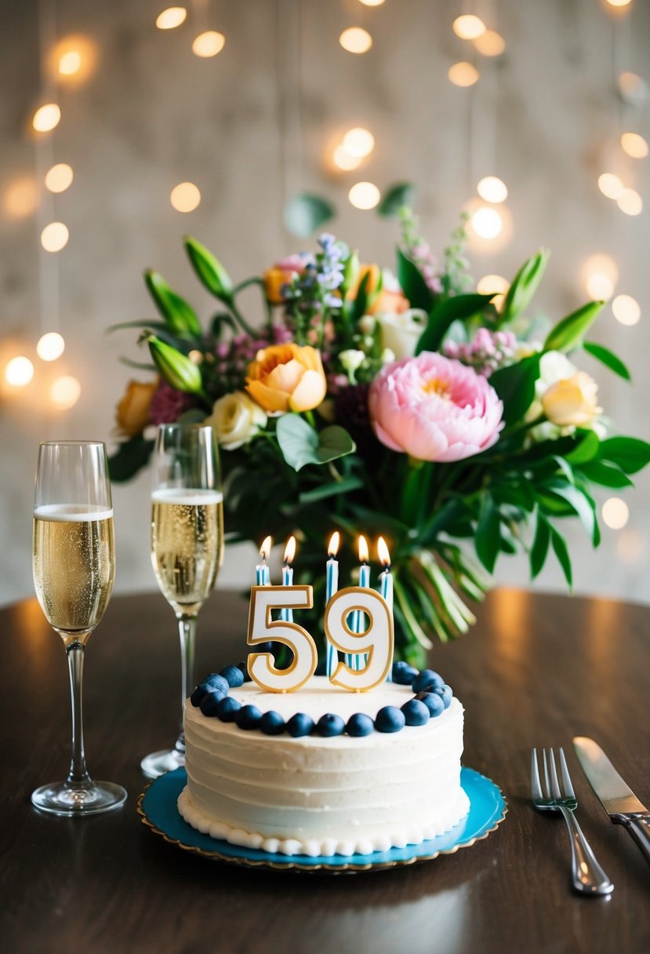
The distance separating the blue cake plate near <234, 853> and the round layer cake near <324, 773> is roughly 3 in.
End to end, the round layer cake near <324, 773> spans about 6 in.
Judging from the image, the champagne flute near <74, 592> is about 9 in long.
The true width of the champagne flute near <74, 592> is 2 in.
